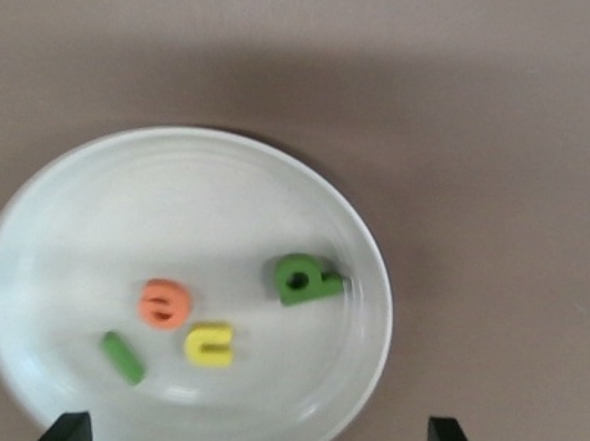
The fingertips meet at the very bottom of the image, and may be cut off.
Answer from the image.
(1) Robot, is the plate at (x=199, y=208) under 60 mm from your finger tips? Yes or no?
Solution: No.
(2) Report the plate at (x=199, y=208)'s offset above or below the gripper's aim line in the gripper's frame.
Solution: Up: 52 mm.
